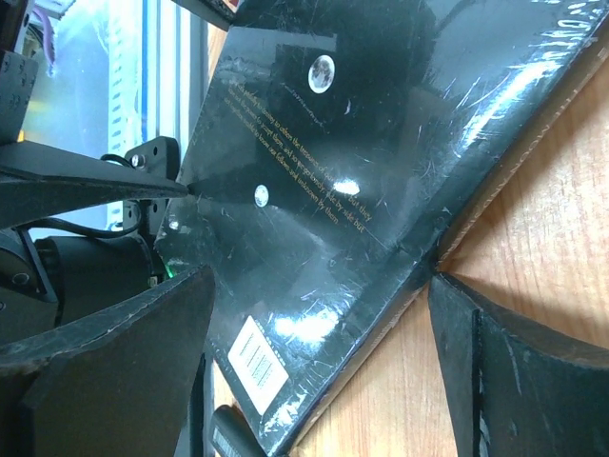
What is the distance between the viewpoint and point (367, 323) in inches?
5.55

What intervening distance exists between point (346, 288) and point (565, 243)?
2.87 inches

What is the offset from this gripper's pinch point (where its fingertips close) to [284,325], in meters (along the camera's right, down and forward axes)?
(-0.014, 0.023, 0.023)

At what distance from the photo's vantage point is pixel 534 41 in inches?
3.96

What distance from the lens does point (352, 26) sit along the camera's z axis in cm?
14.4

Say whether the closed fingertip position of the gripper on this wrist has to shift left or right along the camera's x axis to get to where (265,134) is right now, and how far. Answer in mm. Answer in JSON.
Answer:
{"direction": "left", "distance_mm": 23}

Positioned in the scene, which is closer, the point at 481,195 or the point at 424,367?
the point at 481,195

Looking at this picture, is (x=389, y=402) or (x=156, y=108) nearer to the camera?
(x=389, y=402)

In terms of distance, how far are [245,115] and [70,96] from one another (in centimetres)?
35.2

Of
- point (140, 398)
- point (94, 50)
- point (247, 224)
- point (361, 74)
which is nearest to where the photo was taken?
point (140, 398)

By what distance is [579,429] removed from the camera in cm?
5.5

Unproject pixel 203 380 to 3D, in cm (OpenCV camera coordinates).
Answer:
(-6.5, 9.8, 27.0)

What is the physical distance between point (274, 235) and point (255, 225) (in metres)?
0.014

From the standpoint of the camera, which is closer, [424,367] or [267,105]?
[424,367]

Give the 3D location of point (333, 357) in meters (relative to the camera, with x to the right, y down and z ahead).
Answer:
(0.011, 0.048, 0.153)

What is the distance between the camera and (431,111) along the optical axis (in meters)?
0.122

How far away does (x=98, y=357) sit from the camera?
81 millimetres

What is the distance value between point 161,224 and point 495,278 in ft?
0.653

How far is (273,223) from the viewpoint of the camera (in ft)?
0.581

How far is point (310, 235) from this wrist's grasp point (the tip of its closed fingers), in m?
0.019

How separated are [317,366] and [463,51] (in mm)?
121

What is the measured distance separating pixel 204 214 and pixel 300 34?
10.3cm

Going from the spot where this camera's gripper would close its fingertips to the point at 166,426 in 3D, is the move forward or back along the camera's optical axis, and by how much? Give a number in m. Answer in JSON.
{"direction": "back", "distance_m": 0.039}

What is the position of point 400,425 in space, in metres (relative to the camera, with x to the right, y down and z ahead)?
(0.038, 0.078, 0.159)

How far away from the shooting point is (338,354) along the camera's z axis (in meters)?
0.151

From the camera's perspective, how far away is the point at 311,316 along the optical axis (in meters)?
0.161

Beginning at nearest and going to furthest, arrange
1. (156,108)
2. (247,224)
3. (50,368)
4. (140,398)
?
(50,368)
(140,398)
(247,224)
(156,108)
